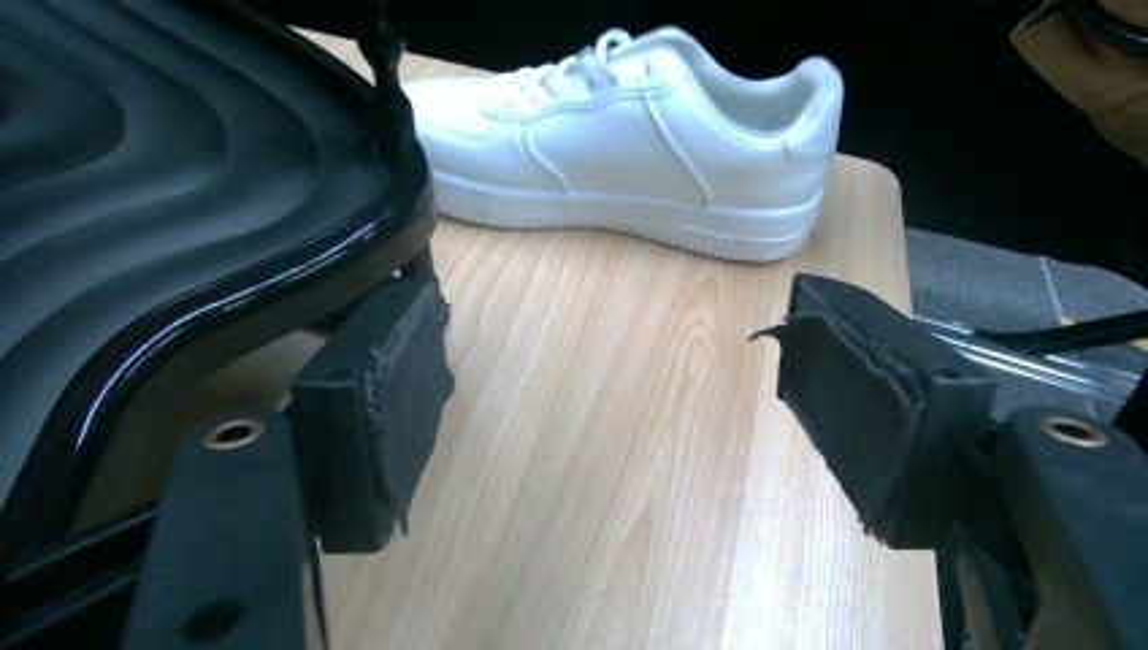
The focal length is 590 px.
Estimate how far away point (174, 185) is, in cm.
19.0
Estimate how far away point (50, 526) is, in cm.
12.5
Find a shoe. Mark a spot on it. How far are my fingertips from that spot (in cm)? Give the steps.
Where the fingertips would meet: at (600, 299), depth ≈ 10.8 cm
Shoe: at (626, 142), depth ≈ 31.6 cm
Forward = object depth - fingertip depth = 31.6 - 10.8 = 20.8 cm
Right of the fingertips ≈ 2.3 cm
Down from the fingertips ≈ -9.4 cm
Distance = √(forward² + right² + down²) = √(20.8² + 2.3² + (-9.4)²) = 22.9 cm
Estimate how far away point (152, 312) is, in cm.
16.2
